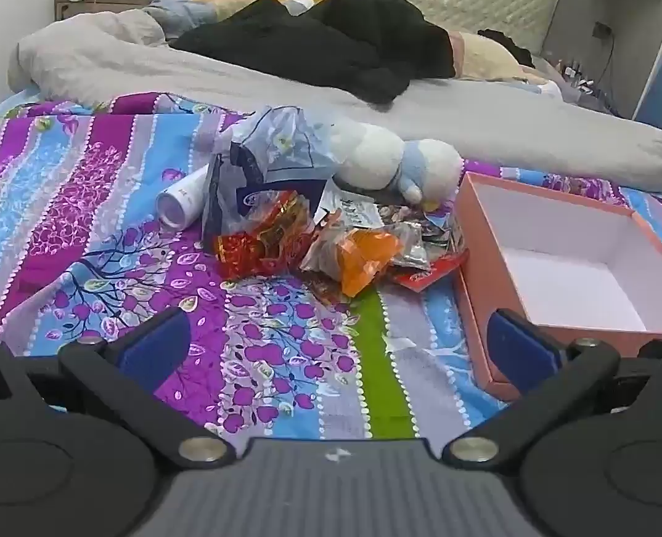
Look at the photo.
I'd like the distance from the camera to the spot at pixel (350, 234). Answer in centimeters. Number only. 55.3
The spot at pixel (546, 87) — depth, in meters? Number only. 1.285
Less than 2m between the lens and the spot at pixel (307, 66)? Yep.
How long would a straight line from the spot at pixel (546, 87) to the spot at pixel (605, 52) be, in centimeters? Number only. 113.8
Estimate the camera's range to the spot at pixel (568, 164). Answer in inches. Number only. 36.0
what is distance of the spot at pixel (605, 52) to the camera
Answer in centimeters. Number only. 193.3
